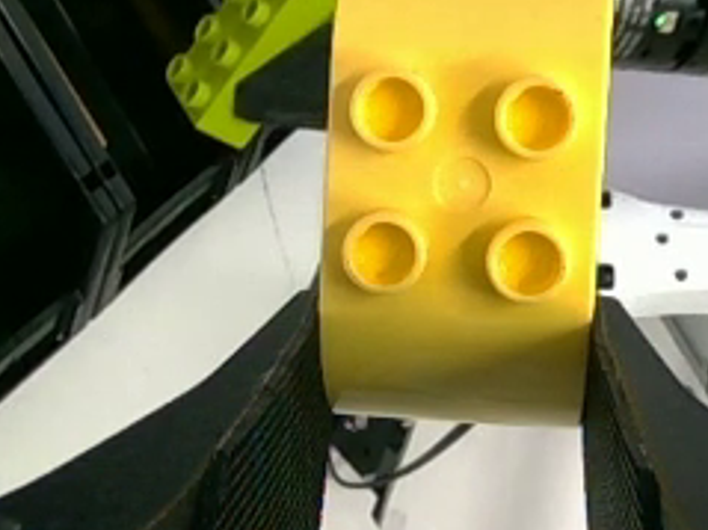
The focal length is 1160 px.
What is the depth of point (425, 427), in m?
0.740
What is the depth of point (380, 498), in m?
0.678
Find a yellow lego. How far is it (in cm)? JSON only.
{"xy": [469, 60], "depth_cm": 13.0}
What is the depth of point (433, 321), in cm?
13.1
